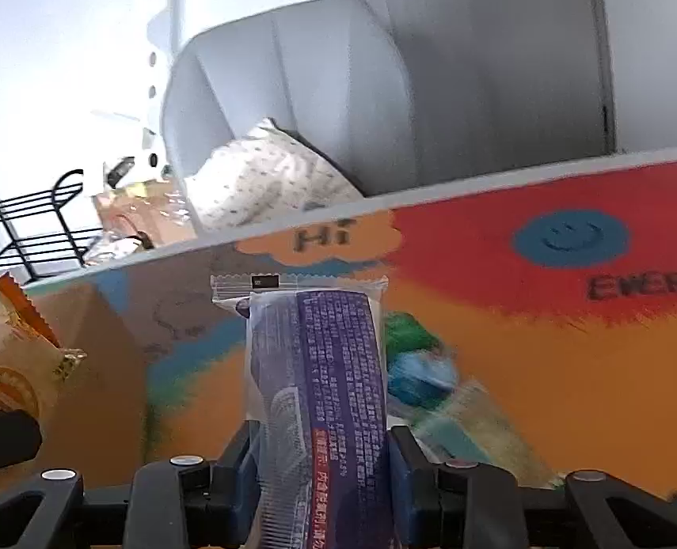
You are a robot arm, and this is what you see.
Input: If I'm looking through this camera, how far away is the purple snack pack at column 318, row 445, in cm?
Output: Approximately 12.7 cm.
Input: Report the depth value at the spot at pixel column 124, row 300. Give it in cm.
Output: Its depth is about 54.2 cm.
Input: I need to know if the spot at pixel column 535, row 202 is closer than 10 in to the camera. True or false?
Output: false
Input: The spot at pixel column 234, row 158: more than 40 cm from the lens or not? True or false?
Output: true
